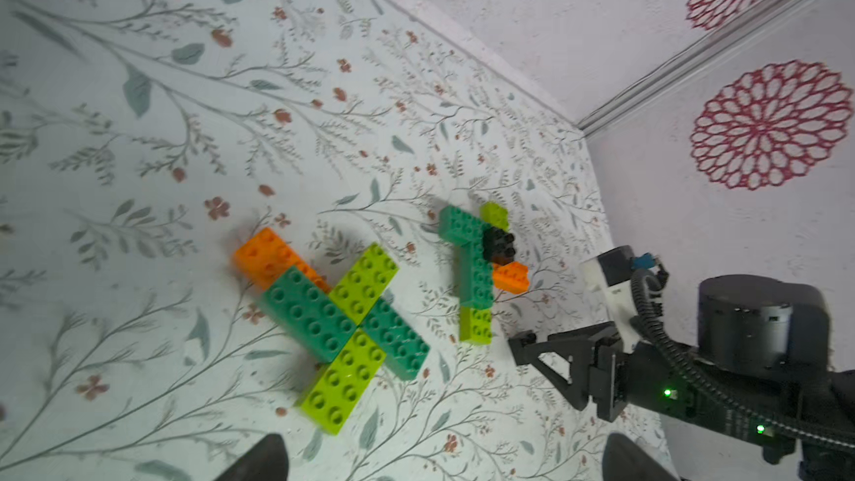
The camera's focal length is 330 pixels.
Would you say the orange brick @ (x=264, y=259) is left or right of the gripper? Left.
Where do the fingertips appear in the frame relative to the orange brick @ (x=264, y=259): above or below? Below.
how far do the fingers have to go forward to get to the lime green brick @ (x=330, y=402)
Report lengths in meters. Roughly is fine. 0.10 m.
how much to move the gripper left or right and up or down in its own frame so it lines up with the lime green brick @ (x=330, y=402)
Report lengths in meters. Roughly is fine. Left by 0.08 m / down by 0.09 m.
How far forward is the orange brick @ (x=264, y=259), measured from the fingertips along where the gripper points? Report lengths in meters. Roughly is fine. 0.16 m.
